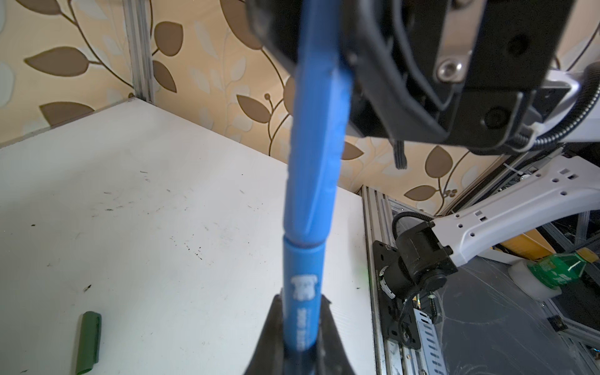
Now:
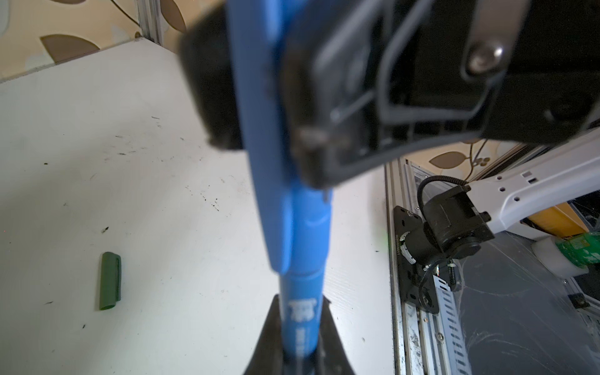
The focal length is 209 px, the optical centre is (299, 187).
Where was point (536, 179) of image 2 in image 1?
[486, 217]
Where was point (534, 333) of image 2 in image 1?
[517, 361]
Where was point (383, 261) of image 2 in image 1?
[364, 298]
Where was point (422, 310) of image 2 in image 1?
[404, 347]
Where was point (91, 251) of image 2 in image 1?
[71, 312]
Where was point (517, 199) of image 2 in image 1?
[472, 234]
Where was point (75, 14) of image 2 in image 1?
[74, 84]
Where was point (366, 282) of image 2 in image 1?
[348, 321]
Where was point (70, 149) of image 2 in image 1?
[59, 208]
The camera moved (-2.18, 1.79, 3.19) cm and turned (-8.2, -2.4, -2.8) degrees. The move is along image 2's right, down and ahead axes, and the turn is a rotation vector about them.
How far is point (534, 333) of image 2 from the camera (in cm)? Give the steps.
Same point in image 1: (517, 361)
Lens distortion: small, but non-square pixels can throw off triangulation
Depth by eye ~ 40.7 cm
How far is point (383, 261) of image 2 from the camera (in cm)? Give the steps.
Same point in image 1: (364, 298)
Lens distortion: small, but non-square pixels can throw off triangulation
Depth by eye ~ 38.6 cm
